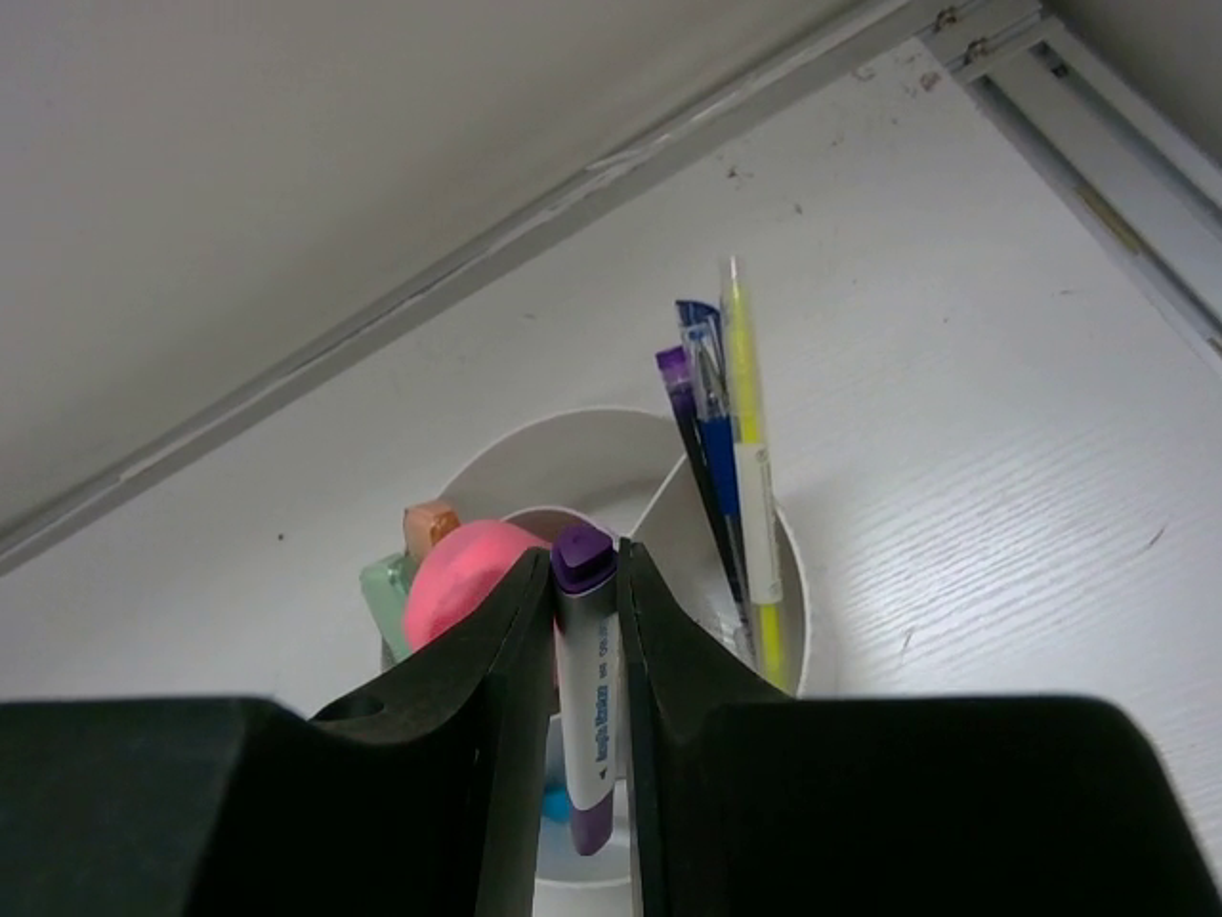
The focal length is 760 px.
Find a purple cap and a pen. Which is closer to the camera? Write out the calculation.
Purple cap: at (583, 549), depth ~ 13.9 cm
Pen: at (757, 507), depth ~ 21.9 cm
Compare the depths: 13.9 < 21.9
Closer: purple cap
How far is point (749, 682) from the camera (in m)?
0.082
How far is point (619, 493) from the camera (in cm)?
30.6
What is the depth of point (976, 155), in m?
0.344
